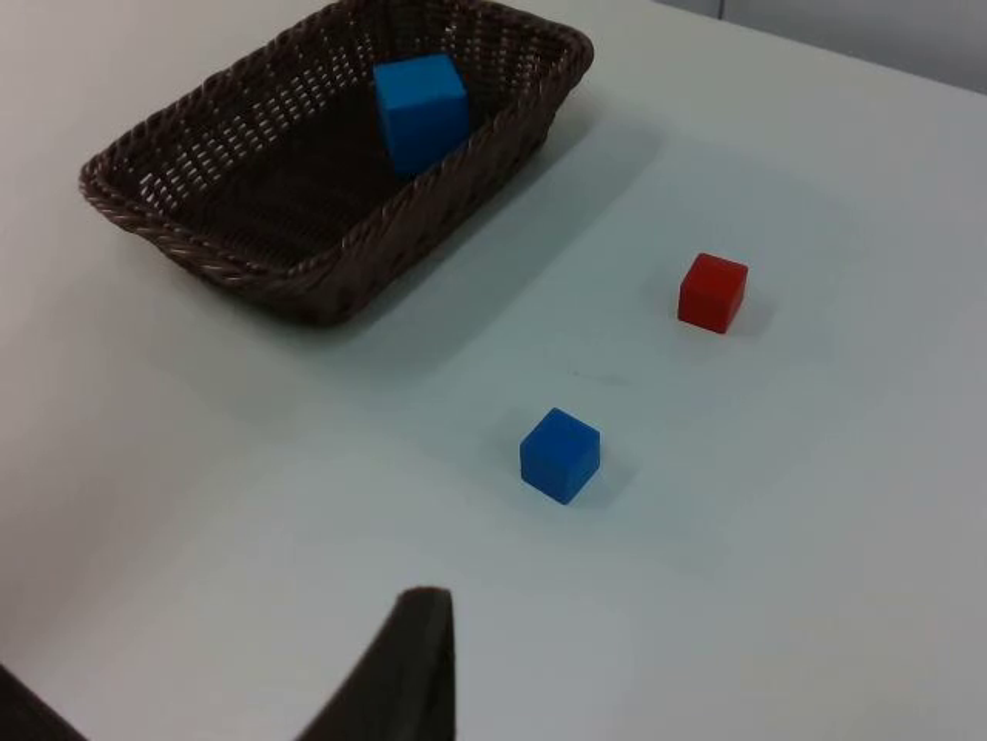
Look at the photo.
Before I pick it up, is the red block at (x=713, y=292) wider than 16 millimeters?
yes

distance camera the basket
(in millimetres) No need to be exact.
607 millimeters

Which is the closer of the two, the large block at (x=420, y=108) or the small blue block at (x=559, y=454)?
the small blue block

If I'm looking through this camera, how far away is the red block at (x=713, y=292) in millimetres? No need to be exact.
520 millimeters

